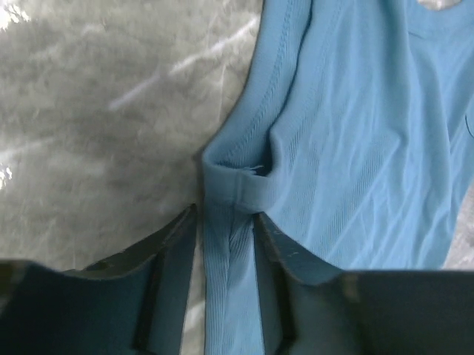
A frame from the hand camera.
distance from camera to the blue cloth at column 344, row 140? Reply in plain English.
The z-distance from the camera to the blue cloth is 19.5 centimetres.

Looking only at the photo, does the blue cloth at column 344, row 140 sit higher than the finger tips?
Yes.

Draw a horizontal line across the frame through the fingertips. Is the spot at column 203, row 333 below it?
Yes.

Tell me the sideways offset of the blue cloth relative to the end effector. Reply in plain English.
The side-to-side move that centers the gripper on the blue cloth is 7.8 centimetres right.

